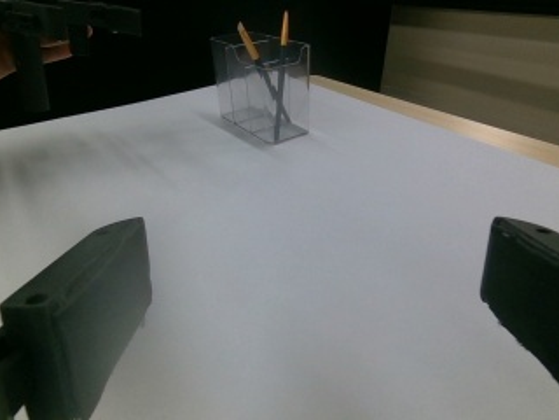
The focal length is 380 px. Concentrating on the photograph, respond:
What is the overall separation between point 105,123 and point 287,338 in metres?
0.434

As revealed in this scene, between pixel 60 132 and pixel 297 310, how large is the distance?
440mm

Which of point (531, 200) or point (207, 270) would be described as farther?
point (531, 200)

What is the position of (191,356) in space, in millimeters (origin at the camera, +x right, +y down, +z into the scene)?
(-48, 80, 208)

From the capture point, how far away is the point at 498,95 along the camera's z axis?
1403 mm

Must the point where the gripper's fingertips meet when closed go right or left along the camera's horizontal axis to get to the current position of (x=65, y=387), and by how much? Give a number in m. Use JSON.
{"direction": "left", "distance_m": 0.042}

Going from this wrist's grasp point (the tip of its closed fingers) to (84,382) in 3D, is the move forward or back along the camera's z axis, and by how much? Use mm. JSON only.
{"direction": "back", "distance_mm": 50}

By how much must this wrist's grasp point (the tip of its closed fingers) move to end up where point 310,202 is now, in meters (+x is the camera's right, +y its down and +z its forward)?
(0.017, -0.013, 0.219)

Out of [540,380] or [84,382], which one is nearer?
[84,382]

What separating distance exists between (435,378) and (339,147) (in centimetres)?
27.8

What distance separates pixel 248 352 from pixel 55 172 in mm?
318

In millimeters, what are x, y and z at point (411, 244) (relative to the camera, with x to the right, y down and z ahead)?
(96, 25, 276)

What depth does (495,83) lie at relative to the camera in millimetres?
1393

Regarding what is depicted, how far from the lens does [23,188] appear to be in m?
0.380

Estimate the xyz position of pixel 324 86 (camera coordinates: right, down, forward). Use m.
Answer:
(0.075, -0.207, 0.637)

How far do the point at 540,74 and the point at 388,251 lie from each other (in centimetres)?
138.3

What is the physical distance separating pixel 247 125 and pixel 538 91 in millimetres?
1298

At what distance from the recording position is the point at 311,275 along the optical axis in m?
0.255

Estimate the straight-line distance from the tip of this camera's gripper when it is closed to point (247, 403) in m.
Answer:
0.116

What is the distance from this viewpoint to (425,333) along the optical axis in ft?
0.693

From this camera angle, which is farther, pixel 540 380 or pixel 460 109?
pixel 460 109

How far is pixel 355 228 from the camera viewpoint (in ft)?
0.970

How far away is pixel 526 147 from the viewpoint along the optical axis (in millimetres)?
435

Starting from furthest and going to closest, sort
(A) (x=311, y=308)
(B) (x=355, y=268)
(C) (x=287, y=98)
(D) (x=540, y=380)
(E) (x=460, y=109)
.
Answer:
1. (E) (x=460, y=109)
2. (C) (x=287, y=98)
3. (B) (x=355, y=268)
4. (A) (x=311, y=308)
5. (D) (x=540, y=380)

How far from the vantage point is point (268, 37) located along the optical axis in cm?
45.8

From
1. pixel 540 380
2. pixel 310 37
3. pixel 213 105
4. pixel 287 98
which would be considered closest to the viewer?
pixel 540 380

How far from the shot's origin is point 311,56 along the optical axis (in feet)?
3.668
